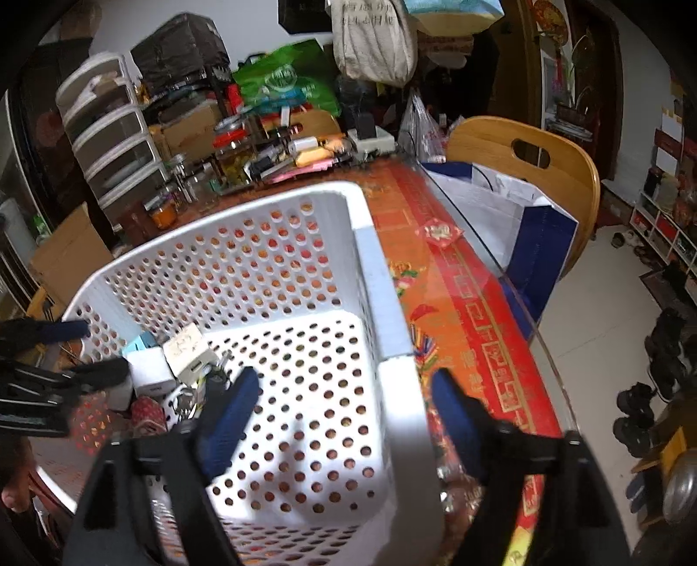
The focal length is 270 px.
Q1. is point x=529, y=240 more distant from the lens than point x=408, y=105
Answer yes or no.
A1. No

